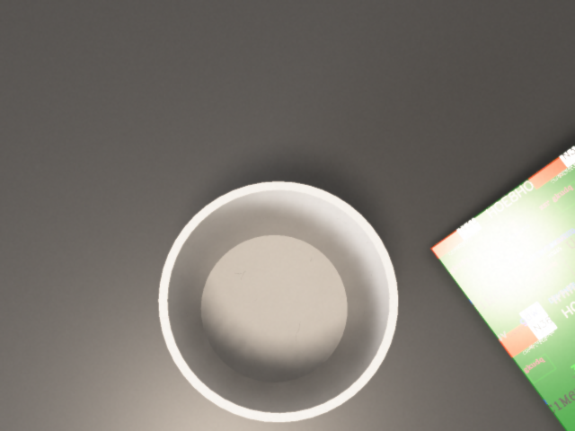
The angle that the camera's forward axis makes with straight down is 9 degrees.
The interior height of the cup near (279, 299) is 0.078m.
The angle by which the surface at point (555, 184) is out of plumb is 71 degrees.
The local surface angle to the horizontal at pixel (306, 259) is 0 degrees.
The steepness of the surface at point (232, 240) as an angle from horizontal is 82 degrees.
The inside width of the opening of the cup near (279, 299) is 0.075m.
